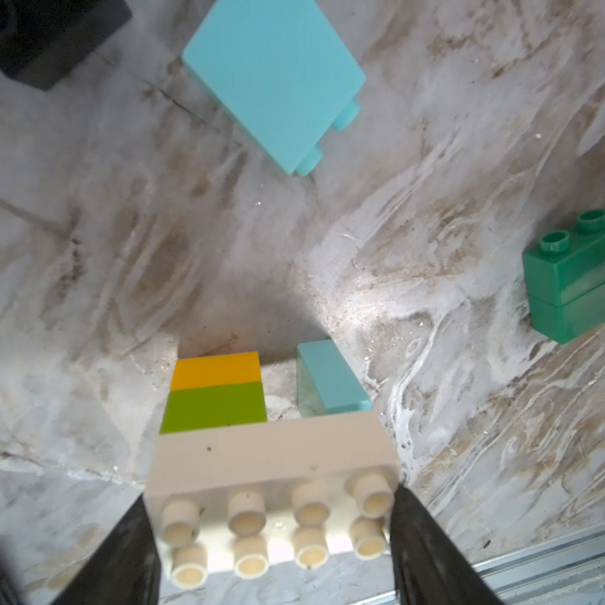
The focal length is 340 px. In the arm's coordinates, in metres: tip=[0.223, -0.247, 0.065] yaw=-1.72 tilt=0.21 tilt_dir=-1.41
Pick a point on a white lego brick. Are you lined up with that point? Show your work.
White lego brick: pixel (223, 473)
Where the gripper would land: (276, 506)
Offset right in the image: about -0.014 m
Offset up in the image: about 0.018 m
Image right, in the arm's axes = (cos(yaw), sin(yaw)) = (cos(-1.72), sin(-1.72)) = (-0.149, -0.989)
Image up, in the arm's axes = (-sin(yaw), cos(yaw)) = (0.989, -0.149)
Move = offset right * image right + offset up * image up = -0.014 * (-0.149, -0.989) + 0.018 * (0.989, -0.149) = (0.020, 0.011) m
New position = tip + move = (0.223, -0.247) + (0.020, 0.011) = (0.243, -0.236) m
Distance to move = sqrt(0.020^2 + 0.011^2) = 0.023 m
Lined up (within 0.02 m)? 0.023 >= 0.02, so no
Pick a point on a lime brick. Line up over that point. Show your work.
Lime brick: pixel (230, 404)
Where the gripper would land: (276, 506)
Offset right in the image: about -0.011 m
Offset up in the image: about 0.019 m
Image right, in the arm's axes = (cos(yaw), sin(yaw)) = (cos(-1.72), sin(-1.72)) = (-0.149, -0.989)
Image up, in the arm's axes = (-sin(yaw), cos(yaw)) = (0.989, -0.149)
Move = offset right * image right + offset up * image up = -0.011 * (-0.149, -0.989) + 0.019 * (0.989, -0.149) = (0.020, 0.008) m
New position = tip + move = (0.223, -0.247) + (0.020, 0.008) = (0.243, -0.239) m
Distance to move = sqrt(0.020^2 + 0.008^2) = 0.022 m
Lined up already (within 0.02 m)? 0.022 >= 0.02, so no
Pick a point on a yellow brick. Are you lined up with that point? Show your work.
Yellow brick: pixel (217, 370)
Where the gripper would land: (276, 506)
Offset right in the image: about -0.014 m
Offset up in the image: about 0.020 m
Image right, in the arm's axes = (cos(yaw), sin(yaw)) = (cos(-1.72), sin(-1.72)) = (-0.149, -0.989)
Image up, in the arm's axes = (-sin(yaw), cos(yaw)) = (0.989, -0.149)
Move = offset right * image right + offset up * image up = -0.014 * (-0.149, -0.989) + 0.020 * (0.989, -0.149) = (0.022, 0.011) m
New position = tip + move = (0.223, -0.247) + (0.022, 0.011) = (0.245, -0.236) m
Distance to move = sqrt(0.022^2 + 0.011^2) = 0.025 m
Lined up (within 0.02 m)? 0.025 >= 0.02, so no
